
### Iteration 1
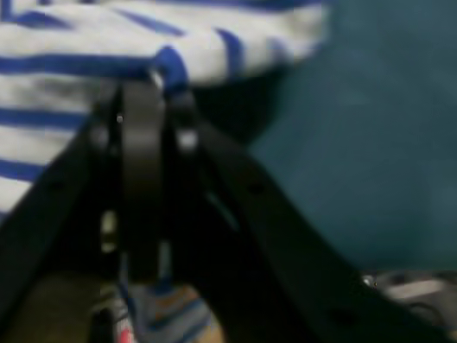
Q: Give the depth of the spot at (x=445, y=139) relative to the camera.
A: 5.8 inches.
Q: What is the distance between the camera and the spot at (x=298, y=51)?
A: 5.9 inches.
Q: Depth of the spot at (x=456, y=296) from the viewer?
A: 31.7 inches.
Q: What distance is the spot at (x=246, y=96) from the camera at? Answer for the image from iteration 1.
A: 6.1 inches.

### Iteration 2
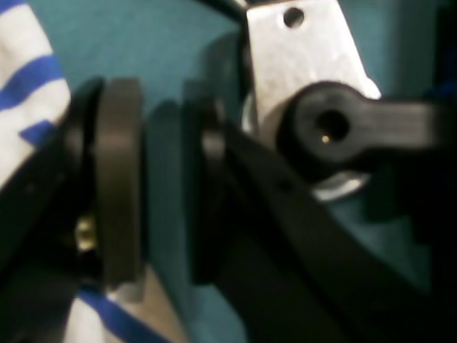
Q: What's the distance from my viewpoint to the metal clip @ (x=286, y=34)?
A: 3.9 inches.
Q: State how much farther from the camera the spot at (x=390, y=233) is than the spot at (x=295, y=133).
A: 1.4 inches.
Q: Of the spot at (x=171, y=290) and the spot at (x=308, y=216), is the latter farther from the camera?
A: No.
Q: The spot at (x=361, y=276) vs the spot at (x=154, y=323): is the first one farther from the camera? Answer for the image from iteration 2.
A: No.

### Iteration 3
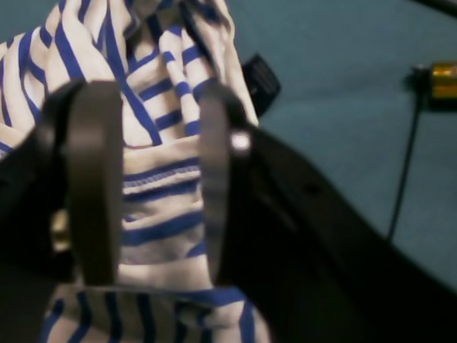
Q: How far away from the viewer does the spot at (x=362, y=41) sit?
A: 7.9 inches.
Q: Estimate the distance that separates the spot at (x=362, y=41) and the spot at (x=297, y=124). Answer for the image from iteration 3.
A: 1.7 inches.
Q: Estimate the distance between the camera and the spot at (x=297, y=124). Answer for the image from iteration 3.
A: 8.1 inches.
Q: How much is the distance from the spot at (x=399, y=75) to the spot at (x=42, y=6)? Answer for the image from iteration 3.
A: 7.3 inches.
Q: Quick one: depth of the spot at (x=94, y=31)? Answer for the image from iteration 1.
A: 5.1 inches.
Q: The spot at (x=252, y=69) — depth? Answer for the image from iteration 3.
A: 8.0 inches.
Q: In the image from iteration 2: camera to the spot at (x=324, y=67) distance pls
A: 4.0 inches.
